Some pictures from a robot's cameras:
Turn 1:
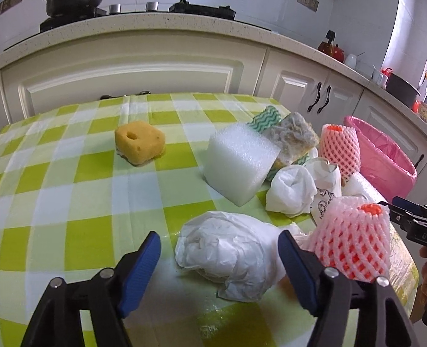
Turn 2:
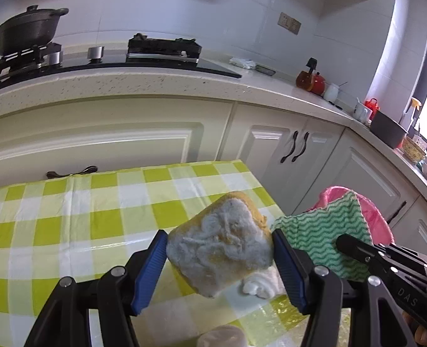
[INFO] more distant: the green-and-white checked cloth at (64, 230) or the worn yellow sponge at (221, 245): green-and-white checked cloth
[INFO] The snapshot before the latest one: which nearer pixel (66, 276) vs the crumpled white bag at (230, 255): crumpled white bag at (230, 255)
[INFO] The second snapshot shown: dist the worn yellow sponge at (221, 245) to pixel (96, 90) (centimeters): 30.9
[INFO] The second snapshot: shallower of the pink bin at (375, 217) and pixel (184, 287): pixel (184, 287)
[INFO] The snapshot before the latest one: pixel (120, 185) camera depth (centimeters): 21.4
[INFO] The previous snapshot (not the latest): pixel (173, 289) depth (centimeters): 14.2
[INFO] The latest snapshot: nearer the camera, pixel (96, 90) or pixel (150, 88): pixel (96, 90)
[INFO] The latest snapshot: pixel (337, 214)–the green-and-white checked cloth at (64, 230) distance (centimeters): 38.0
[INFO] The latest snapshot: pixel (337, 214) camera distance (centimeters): 16.1
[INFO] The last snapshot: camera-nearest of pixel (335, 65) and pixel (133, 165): pixel (133, 165)
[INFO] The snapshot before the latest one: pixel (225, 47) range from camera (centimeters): 42.1
